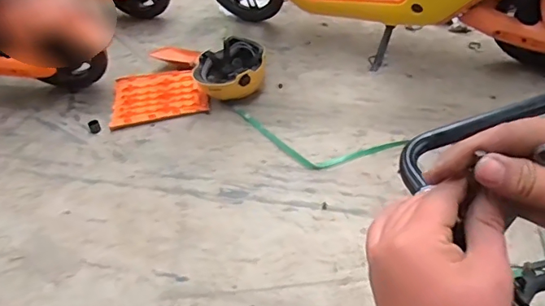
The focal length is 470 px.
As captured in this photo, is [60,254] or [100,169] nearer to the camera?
[60,254]

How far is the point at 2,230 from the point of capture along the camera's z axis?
127.2 cm

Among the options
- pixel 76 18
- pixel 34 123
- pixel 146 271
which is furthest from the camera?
pixel 76 18

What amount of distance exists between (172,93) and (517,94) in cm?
112.9

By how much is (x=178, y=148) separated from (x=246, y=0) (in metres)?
0.879

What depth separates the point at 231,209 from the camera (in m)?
1.247

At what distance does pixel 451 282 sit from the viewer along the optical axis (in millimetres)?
269

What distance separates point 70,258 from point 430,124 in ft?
3.488

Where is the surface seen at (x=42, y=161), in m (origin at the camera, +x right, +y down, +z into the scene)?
(-0.710, 0.026, 1.465)

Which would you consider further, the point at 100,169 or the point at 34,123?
the point at 34,123

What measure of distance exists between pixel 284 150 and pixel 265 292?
45.4 cm

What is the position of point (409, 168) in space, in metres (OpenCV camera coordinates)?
(0.122, 0.014, 0.423)

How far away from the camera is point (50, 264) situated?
1159 mm

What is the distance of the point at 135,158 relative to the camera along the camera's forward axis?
143.6 cm

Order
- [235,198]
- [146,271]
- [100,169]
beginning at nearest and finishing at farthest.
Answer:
1. [146,271]
2. [235,198]
3. [100,169]

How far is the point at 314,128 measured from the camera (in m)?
1.443

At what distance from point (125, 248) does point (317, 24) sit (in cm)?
124.5

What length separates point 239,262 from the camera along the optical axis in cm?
112.2

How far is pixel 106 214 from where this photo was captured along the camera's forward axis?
1267 millimetres

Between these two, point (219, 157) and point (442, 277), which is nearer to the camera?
point (442, 277)

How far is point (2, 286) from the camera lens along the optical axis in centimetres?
111.9

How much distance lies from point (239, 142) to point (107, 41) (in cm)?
90.8

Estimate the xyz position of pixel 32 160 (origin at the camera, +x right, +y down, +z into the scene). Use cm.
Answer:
(-74.6, 2.4, 147.1)
